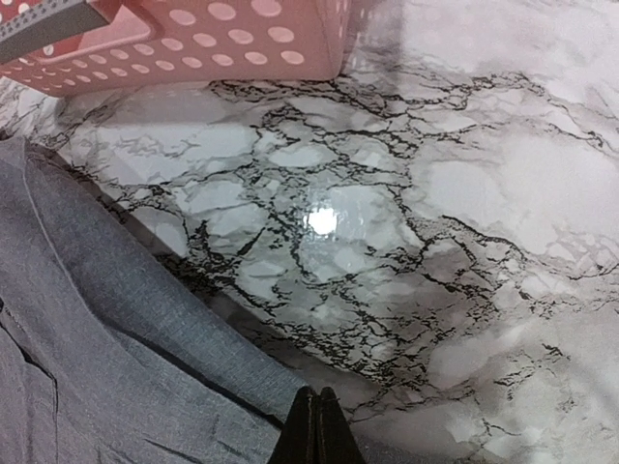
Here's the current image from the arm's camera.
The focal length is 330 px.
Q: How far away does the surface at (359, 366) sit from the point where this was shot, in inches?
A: 4.6 inches or so.
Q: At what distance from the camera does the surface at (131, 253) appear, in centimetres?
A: About 12.3 centimetres from the camera.
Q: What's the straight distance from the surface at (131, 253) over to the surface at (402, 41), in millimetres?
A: Best guess: 149 millimetres.
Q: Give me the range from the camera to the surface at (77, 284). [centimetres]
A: Estimated at 12.7 centimetres.
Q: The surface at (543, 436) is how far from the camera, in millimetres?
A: 98 millimetres or so.
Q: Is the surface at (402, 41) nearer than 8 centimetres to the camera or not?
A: no
